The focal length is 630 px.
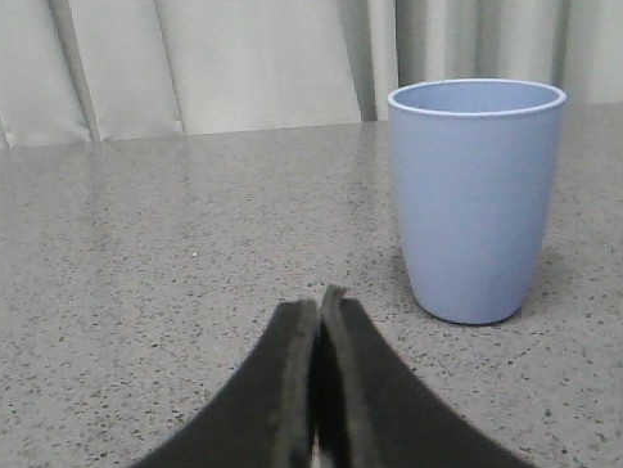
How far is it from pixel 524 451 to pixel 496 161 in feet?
0.360

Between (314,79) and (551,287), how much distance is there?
0.401m

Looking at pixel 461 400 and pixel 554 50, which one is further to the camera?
pixel 554 50

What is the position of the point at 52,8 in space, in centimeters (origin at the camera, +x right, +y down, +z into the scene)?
(-25.4, -22.1, 61.1)

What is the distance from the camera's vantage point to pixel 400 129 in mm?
275

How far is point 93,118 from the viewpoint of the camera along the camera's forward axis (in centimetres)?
66.2

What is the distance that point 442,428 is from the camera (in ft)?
0.247

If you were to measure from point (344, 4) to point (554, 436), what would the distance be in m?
0.524

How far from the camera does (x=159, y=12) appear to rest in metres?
0.638

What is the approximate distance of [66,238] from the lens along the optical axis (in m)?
0.429

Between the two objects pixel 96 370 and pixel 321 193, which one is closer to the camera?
pixel 96 370

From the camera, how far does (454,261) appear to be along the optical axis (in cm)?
28.5

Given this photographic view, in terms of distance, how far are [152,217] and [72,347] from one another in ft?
0.539

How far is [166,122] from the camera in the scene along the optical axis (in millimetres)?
668

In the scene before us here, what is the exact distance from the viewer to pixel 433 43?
0.680m

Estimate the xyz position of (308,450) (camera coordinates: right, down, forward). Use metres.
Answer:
(0.000, 0.030, 0.091)
